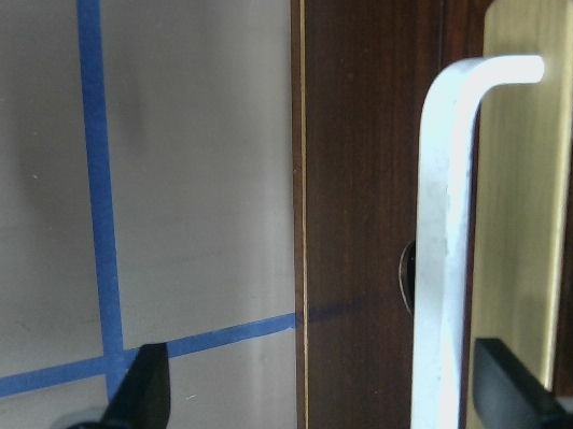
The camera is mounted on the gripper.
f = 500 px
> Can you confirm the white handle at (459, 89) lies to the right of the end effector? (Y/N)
Y
